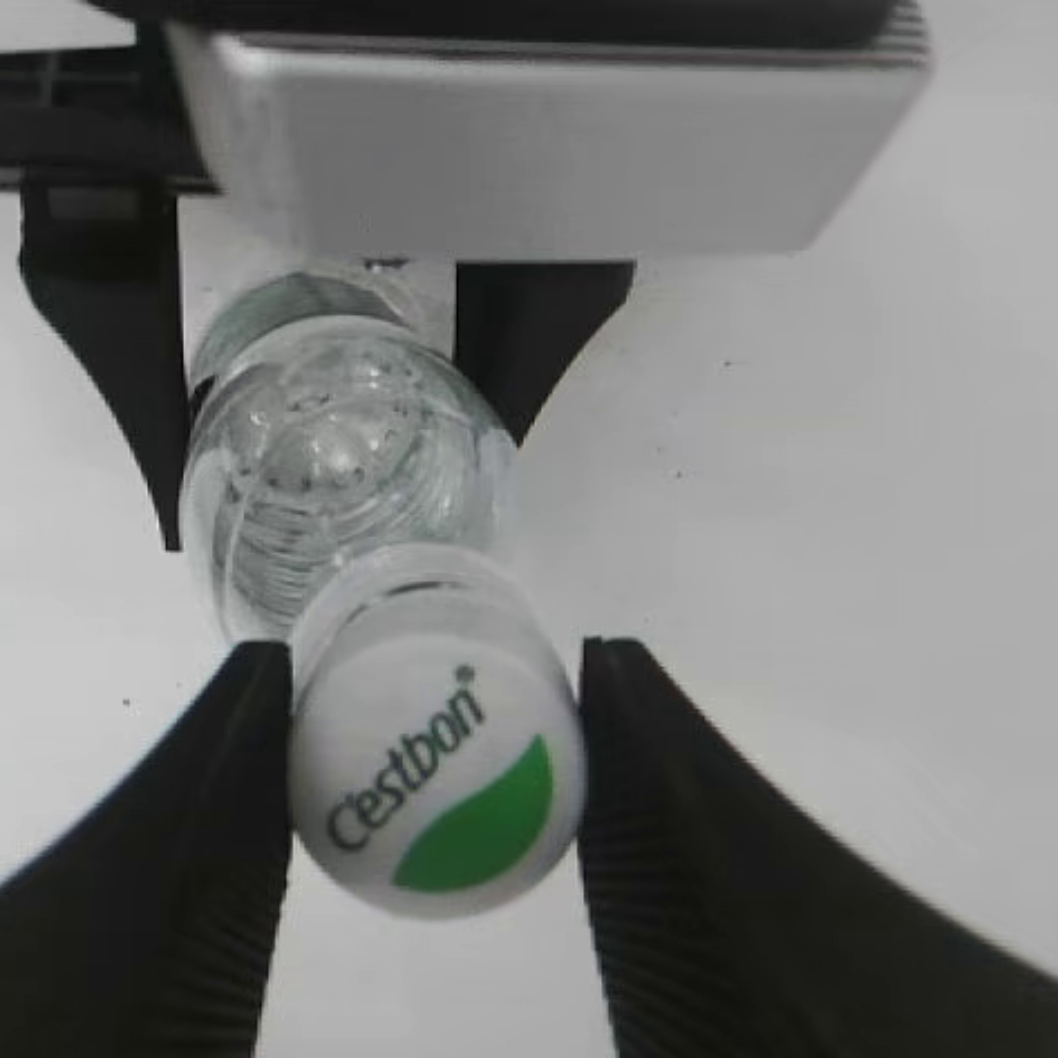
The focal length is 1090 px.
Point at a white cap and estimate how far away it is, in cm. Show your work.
Pixel: (437, 743)
Edge pixels: (294, 731), (580, 731)
Size in the image = 580 - 294 = 286 px
Physical size ≈ 2.9 cm
Depth = focal length × physical size / size in the image = 1090 × 2.9 / 286 = 11.1 cm
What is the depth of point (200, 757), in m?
0.092
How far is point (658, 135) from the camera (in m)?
0.103
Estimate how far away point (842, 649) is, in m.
0.333
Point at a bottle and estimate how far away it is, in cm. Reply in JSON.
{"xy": [347, 464], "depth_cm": 16.5}
